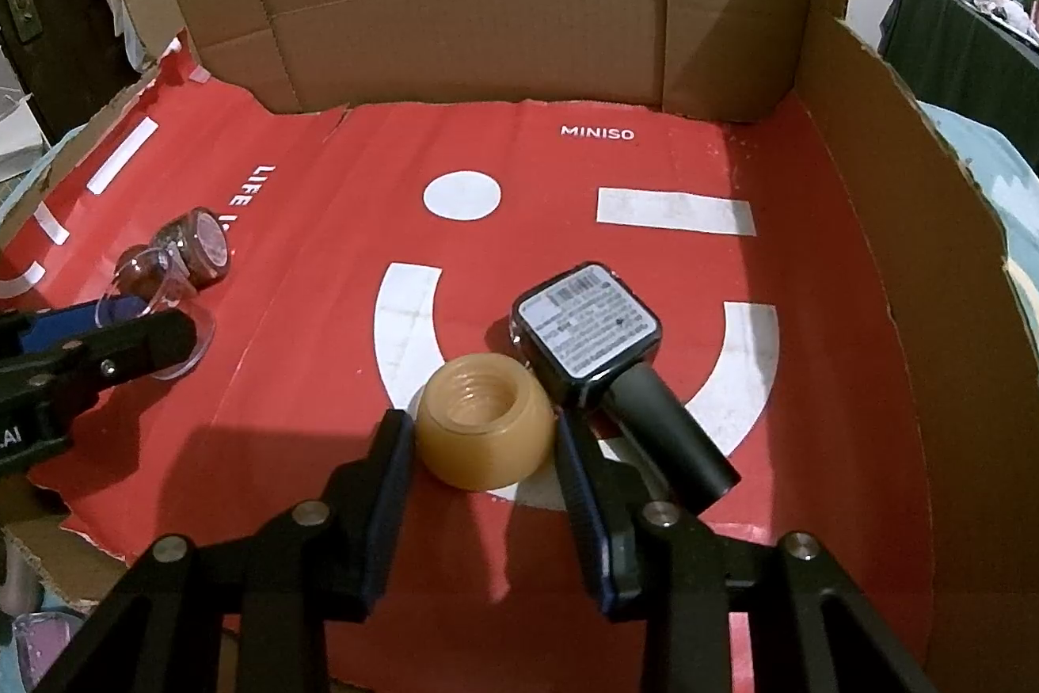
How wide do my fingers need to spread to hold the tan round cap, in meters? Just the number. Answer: 0.034
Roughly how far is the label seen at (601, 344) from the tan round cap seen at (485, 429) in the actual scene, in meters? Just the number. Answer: 0.038
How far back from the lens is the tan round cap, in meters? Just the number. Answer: 0.106
